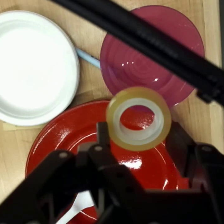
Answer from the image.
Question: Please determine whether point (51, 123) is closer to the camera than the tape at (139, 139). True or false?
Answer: false

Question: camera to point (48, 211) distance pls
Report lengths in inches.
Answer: about 3.6 inches

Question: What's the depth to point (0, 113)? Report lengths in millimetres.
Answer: about 318 millimetres

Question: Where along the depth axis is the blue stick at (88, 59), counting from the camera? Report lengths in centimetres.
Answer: about 31.6 centimetres

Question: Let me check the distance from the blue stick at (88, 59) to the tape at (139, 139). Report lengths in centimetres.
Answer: about 17.3 centimetres

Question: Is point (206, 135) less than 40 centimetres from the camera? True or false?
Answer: true

